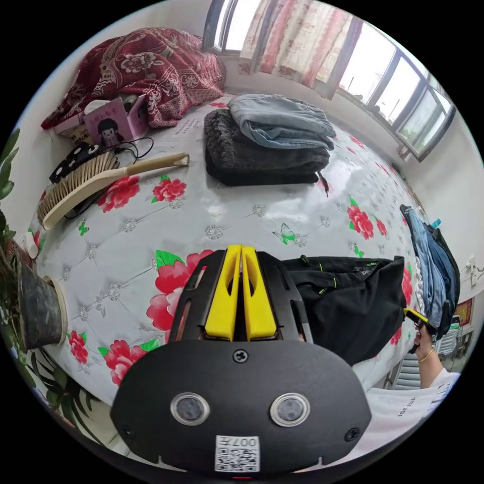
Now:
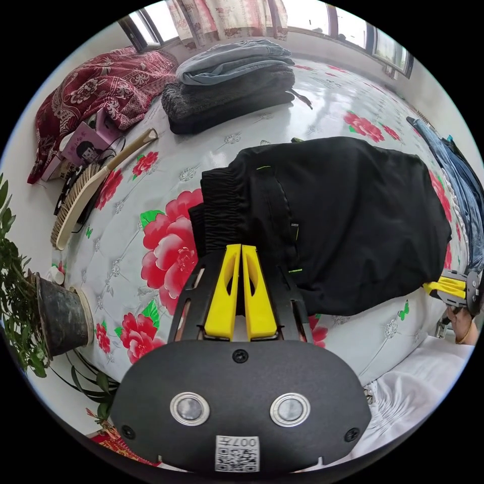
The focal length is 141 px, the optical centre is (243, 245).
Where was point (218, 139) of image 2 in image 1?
[247, 204]
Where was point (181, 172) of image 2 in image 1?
[208, 226]
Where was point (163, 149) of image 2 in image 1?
[191, 185]
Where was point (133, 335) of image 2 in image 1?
[122, 360]
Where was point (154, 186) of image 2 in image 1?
[176, 226]
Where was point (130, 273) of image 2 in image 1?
[133, 305]
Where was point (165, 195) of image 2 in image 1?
[188, 244]
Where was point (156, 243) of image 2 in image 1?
[170, 289]
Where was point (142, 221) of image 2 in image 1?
[158, 259]
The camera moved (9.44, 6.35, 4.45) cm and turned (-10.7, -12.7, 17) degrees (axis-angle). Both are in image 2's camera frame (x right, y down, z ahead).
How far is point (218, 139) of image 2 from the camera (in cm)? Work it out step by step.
Match in image 1: (247, 204)
Lens distortion: too large to triangulate
Depth by eye ~ 24.9 cm
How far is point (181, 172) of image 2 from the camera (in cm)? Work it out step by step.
Match in image 1: (208, 226)
Lens distortion: too large to triangulate
Depth by eye ~ 23.9 cm
